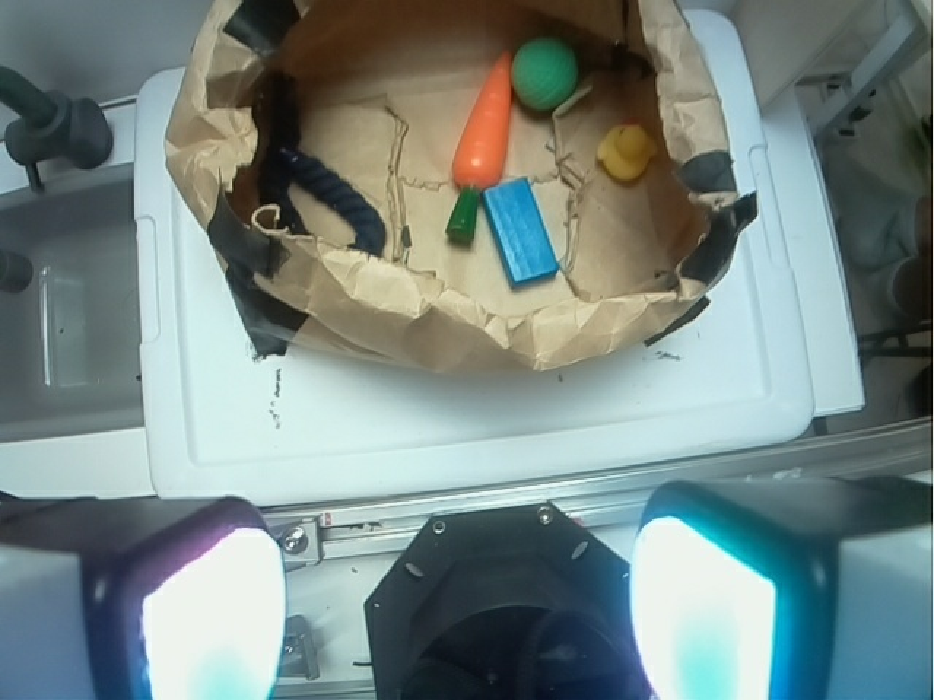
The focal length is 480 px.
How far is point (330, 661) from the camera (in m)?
0.28
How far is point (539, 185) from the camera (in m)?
0.30
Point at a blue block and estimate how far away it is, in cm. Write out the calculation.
Position in the image: (514, 215)
Edge pixels: (504, 184), (535, 279)
Size in the image = sqrt((535 - 504)**2 + (279 - 184)**2) = 100 px
Physical size ~ 6.0 cm
Depth = focal length * physical size / size in the image = 480 * 6.0 / 100 = 28.8 cm
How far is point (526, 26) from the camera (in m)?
0.28
